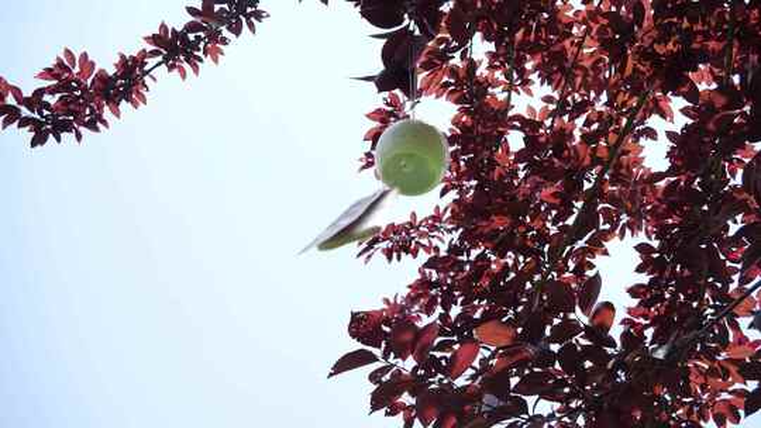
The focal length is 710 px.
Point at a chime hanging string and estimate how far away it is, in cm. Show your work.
Position in the image: (413, 75)
Endpoints: (413, 24), (413, 118)
Span in the image = 118 - 24 = 94 px
Real span ≈ 8.2 cm
Depth = focal length * real span / span in the image = 710 * 8.2 / 94 = 61.9 cm
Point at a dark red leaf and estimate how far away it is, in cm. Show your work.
Position in the image: (353, 361)
Endpoints: (329, 373), (374, 354)
Span in the image = sqrt((374 - 329)^2 + (373 - 354)^2) = 49 px
Real span ≈ 4.9 cm
Depth = focal length * real span / span in the image = 710 * 4.9 / 49 = 71.0 cm
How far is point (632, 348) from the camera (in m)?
0.763
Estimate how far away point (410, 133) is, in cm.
57.9
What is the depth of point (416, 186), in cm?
58.2
